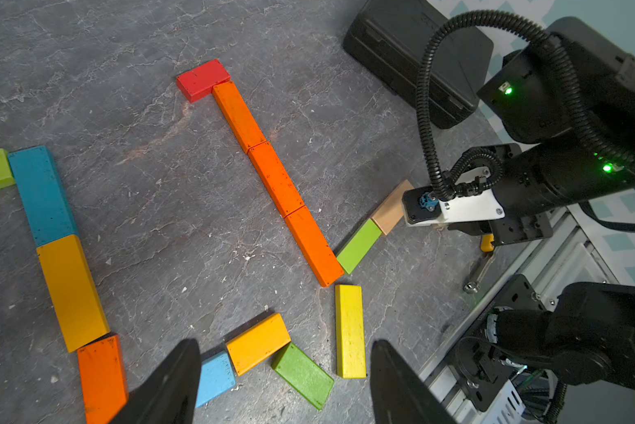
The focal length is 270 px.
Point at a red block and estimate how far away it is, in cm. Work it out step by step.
Location: (196, 83)
Opposite edges: (181, 91), (224, 68)
Apparent span = √((224 − 181)² + (91 − 68)²) = 49 px
Actual span ≈ 6.3 cm
Depth = focal length × actual span ÷ apparent span = 270 × 6.3 ÷ 49 = 34.7 cm
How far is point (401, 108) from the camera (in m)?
0.458
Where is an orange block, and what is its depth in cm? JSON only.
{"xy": [100, 362], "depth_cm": 23.0}
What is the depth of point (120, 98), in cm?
31.8
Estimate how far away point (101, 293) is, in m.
0.256
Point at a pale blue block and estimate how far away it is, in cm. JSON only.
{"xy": [218, 379], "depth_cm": 25.1}
